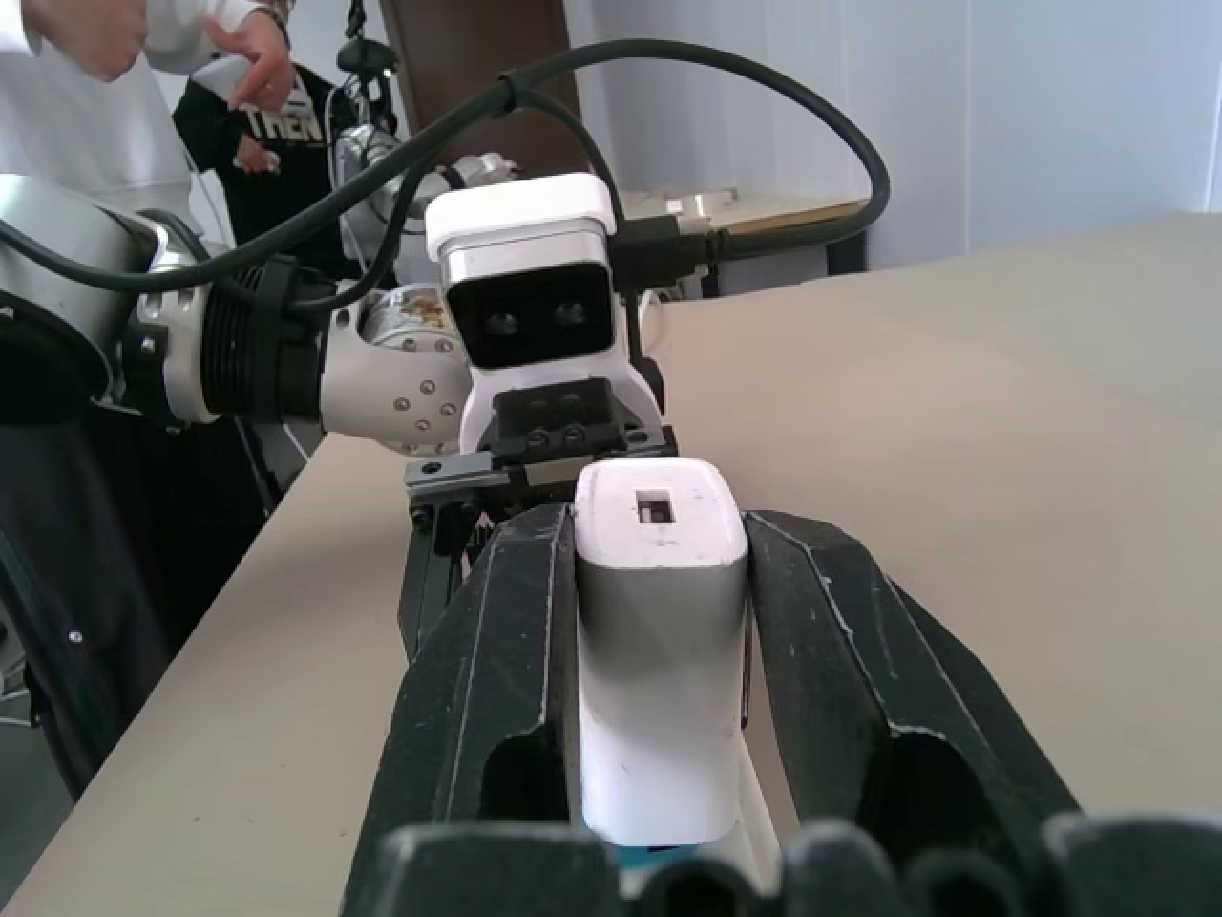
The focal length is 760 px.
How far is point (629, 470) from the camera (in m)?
0.11
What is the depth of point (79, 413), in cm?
26.6
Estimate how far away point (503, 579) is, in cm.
7.4
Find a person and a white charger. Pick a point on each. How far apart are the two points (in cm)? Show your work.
Person: at (115, 37), depth ≈ 72.3 cm
White charger: at (659, 631), depth ≈ 9.5 cm
Difference in the image plane ≈ 64.3 cm
Depth difference = 72.3 − 9.5 = 62.8 cm
Straight-line distance = √(difference in the image plane² + depth difference²) = √(64.3² + 62.8²) = 89.9 cm
